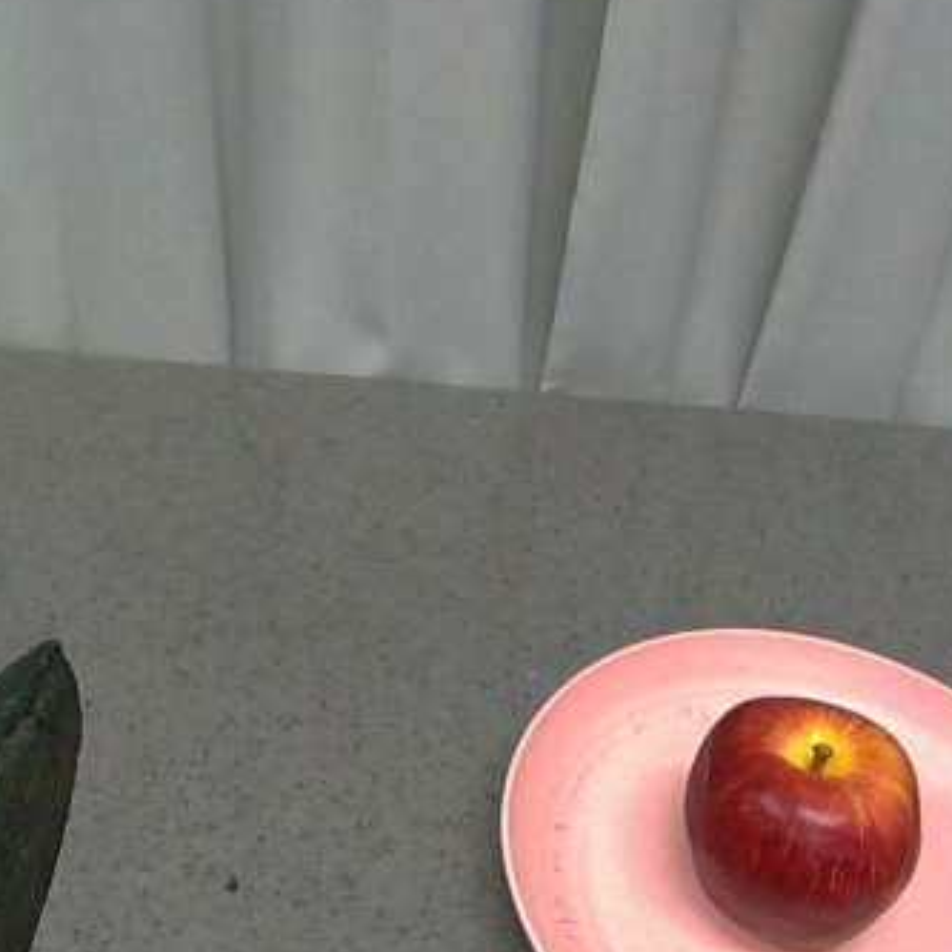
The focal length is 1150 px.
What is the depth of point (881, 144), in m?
0.619
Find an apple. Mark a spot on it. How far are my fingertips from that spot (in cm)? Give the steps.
Where the fingertips would meet: pixel (553, 685), depth ≈ 10.2 cm
Apple: pixel (799, 804), depth ≈ 36.1 cm
Ahead = object depth - fingertip depth = 36.1 - 10.2 = 25.9 cm
Right of the fingertips ≈ 10.4 cm
Down from the fingertips ≈ 8.5 cm
Straight-line distance = √(ahead² + right² + down²) = √(25.9² + 10.4² + 8.5²) = 29.2 cm
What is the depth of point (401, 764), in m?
0.464
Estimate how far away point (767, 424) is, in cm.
70.9
